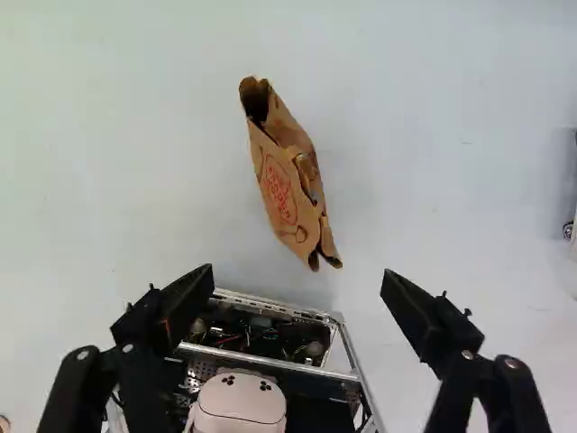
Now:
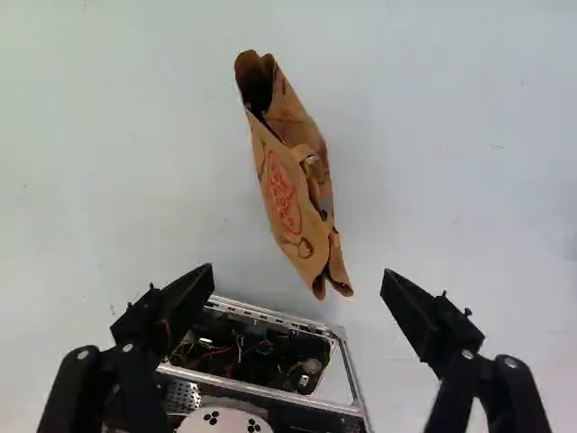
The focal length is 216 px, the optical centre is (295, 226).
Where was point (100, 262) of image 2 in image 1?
[114, 265]
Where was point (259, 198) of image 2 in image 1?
[258, 199]
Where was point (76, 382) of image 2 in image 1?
on the gripper
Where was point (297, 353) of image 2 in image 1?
[300, 337]
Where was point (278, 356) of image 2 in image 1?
[283, 340]
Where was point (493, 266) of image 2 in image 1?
[472, 249]
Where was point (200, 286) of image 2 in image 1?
on the gripper
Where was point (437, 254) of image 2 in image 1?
[421, 241]
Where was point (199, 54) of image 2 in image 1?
[201, 76]
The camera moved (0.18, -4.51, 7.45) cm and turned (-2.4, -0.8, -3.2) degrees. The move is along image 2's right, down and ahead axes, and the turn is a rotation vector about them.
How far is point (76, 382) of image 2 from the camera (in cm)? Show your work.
Match in image 1: it moves with the camera, so can't triangulate
Estimated depth ≈ 8.7 cm
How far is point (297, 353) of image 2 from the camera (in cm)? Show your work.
Match in image 1: (300, 337)
Lens distortion: small
Without the rotation = (300, 337) rotated by (2.4, 0.8, 3.2) degrees = (297, 326)
Shift in y = 326 − 353 = -27 px
Pixels from centre = 326 − 226 = 100 px
Depth = (focal length × move down − pixels from centre × move ahead) / shift = (216 × (-4.51) − 100 × 7.45) / (-27) = (-974.16 − 745) / (-27) = -1719.16 / (-27) = 63.7 cm
